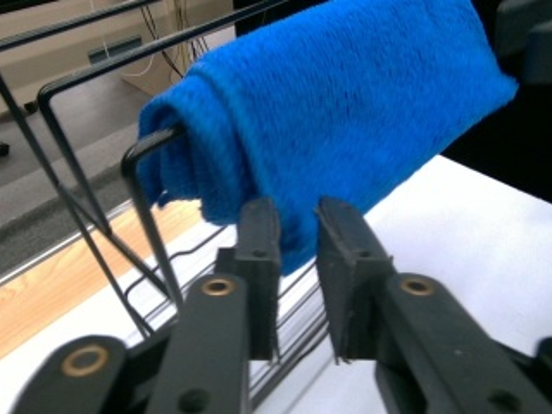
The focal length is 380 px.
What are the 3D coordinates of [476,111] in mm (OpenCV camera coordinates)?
(85, -40, 161)

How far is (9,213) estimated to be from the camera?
1252 millimetres

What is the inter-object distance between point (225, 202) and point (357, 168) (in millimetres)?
50

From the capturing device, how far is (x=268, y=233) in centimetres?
8.4

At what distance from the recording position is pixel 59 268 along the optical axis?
402mm

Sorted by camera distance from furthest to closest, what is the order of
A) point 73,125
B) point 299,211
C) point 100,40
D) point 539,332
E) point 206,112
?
point 73,125 > point 100,40 > point 539,332 > point 299,211 > point 206,112

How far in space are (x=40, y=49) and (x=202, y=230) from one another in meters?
1.09

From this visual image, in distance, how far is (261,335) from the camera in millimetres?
80

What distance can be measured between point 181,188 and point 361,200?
0.216 ft

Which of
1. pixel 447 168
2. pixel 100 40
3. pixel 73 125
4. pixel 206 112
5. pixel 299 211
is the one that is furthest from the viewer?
pixel 73 125

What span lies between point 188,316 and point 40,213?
1442mm

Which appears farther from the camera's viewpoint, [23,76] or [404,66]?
[23,76]

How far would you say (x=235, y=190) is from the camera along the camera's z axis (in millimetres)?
121

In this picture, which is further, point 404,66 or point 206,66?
point 404,66

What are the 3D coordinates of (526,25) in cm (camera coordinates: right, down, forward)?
(11.5, -8.4, 17.7)

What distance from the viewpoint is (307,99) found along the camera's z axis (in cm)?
12.4

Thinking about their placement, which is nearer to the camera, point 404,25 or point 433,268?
point 404,25

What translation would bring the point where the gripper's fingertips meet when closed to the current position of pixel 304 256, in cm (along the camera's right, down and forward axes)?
(0.6, 1.0, 1.9)

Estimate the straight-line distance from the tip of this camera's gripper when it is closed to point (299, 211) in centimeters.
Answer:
1.6

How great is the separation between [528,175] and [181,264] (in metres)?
1.19

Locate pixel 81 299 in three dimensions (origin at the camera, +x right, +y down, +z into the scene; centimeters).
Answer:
(-19.9, 9.5, 37.3)

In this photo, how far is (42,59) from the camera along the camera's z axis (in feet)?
3.74

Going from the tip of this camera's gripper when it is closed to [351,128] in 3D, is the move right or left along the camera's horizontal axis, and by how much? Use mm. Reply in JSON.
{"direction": "right", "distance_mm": 23}

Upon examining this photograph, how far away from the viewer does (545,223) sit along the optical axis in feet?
1.46

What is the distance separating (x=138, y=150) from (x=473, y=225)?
1.422 feet

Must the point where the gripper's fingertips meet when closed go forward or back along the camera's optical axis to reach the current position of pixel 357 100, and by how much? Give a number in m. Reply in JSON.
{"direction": "forward", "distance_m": 0.021}

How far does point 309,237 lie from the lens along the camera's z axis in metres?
0.13
